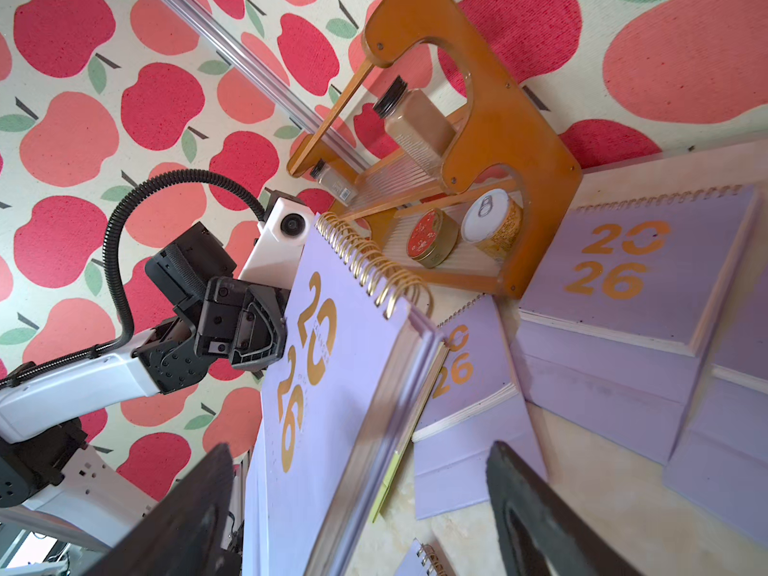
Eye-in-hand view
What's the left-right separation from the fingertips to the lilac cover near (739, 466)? Right 22.2 centimetres.
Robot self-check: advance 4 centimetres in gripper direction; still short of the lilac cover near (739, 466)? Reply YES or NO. YES.
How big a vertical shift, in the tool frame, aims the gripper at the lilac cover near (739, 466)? Down 8.8 centimetres.
